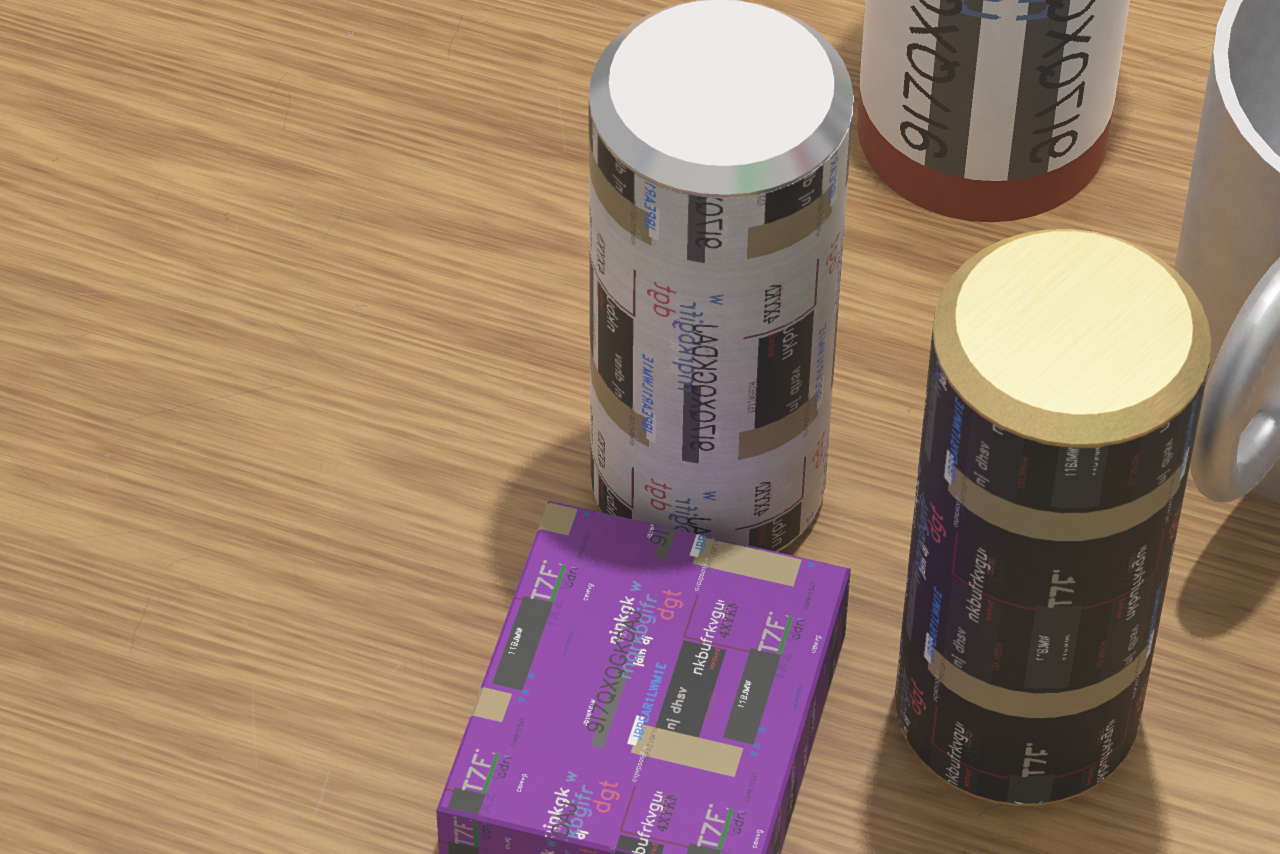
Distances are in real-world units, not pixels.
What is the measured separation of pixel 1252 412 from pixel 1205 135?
2.62 inches

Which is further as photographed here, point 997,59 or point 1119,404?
point 997,59

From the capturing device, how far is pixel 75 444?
0.90 meters

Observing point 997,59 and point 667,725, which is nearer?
point 667,725

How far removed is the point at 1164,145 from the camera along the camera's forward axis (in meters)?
0.96

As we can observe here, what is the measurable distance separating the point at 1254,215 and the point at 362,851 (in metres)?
0.23

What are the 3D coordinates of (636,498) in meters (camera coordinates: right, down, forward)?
(-0.001, 0.016, 0.862)

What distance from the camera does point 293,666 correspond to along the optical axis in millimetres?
862

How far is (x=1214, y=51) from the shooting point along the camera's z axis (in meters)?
0.84

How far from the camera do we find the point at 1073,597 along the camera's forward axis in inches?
30.55

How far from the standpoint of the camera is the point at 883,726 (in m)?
0.85

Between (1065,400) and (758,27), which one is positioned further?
(758,27)

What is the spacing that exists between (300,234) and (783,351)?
0.17 meters

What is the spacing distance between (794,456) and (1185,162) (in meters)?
0.16

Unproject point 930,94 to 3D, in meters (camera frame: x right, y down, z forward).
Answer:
(0.067, -0.077, 0.913)

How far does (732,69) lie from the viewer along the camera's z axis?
78.9cm

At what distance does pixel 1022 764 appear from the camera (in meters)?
0.82
